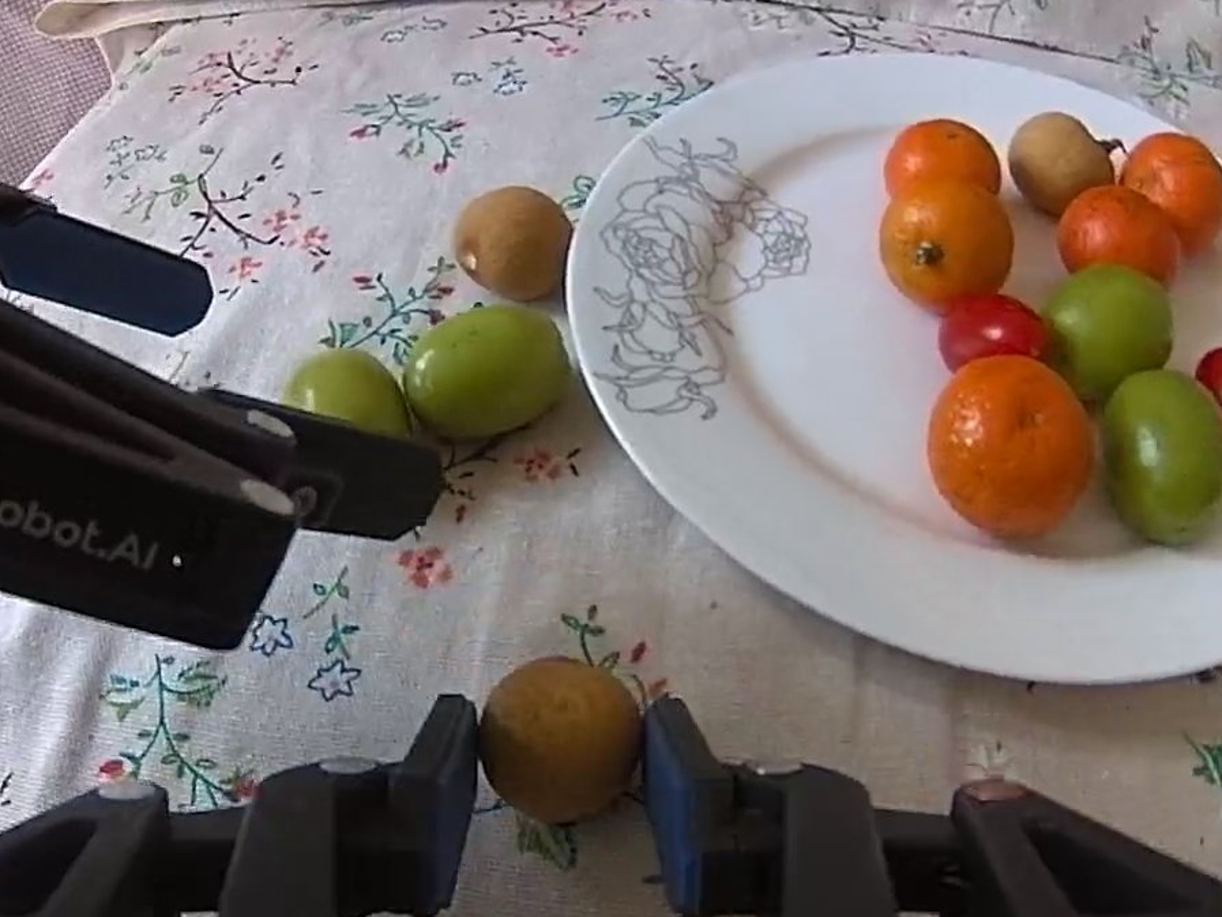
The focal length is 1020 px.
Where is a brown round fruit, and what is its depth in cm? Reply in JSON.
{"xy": [564, 725], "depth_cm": 13.6}
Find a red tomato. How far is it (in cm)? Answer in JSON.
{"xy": [980, 326], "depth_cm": 19.8}
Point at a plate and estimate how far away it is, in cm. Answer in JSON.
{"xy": [754, 357], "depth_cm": 22.3}
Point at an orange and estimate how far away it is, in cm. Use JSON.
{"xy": [1011, 443], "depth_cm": 17.1}
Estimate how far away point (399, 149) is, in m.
0.29
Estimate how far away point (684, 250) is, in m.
0.24
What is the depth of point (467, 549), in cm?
20.9
